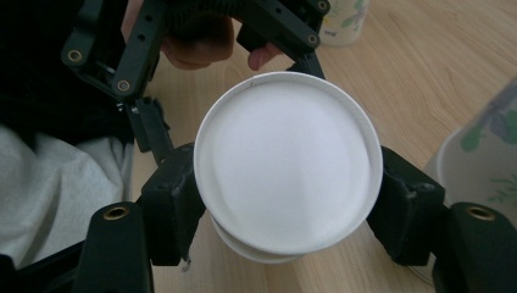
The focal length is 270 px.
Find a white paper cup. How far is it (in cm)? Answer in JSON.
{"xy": [288, 156], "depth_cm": 7.4}
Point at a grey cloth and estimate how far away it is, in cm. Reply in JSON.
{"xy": [64, 180], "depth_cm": 25.0}
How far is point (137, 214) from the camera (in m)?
0.07
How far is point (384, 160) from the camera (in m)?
0.08
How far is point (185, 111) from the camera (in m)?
0.31
